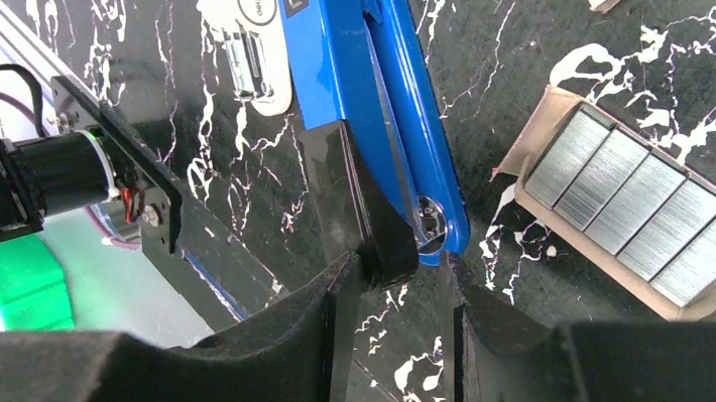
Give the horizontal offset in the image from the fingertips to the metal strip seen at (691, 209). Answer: 8.8 centimetres to the right
